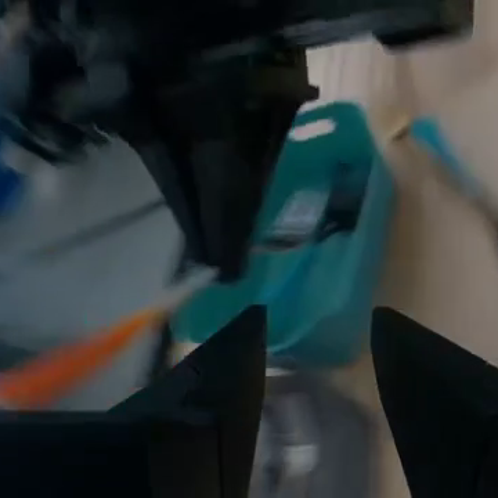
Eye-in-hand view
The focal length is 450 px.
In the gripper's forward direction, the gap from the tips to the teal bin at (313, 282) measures 26 cm.
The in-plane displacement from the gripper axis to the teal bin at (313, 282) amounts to 1 cm to the right and 10 cm down.
